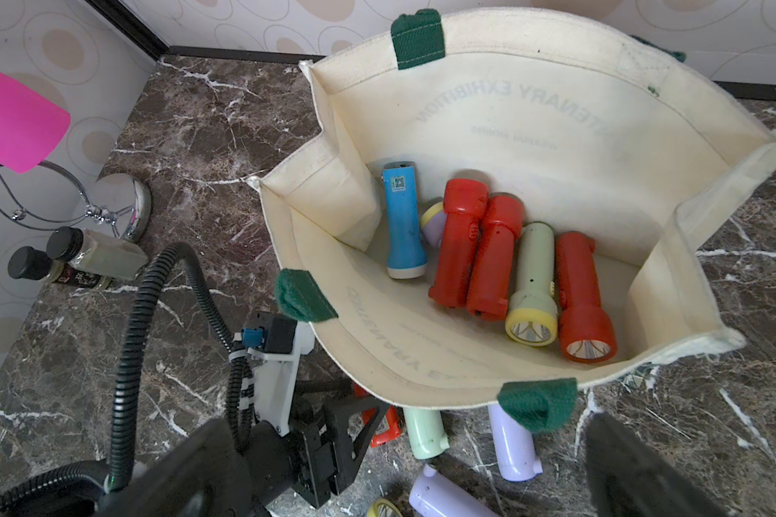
Question: In a 180-degree rotated copy of this photo, is the gripper to the right of the bagged pale green flashlight at column 533, row 285?
Answer: Yes.

Question: Which way would a fan aimed from the bagged pale green flashlight at column 533, row 285 at the blue flashlight at column 403, row 224 push the air, right or left as seen by the camera?
Answer: Left.

